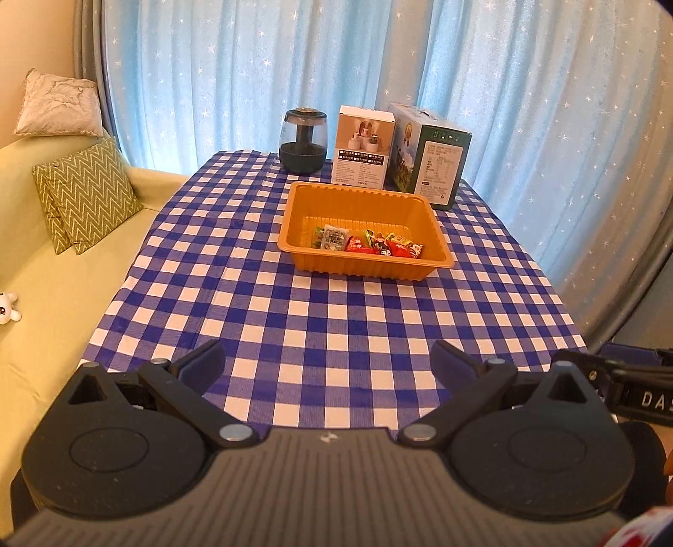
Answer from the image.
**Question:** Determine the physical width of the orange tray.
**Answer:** Best guess: 10.9 inches.

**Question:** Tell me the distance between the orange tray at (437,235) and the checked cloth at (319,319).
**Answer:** Around 10.0 inches.

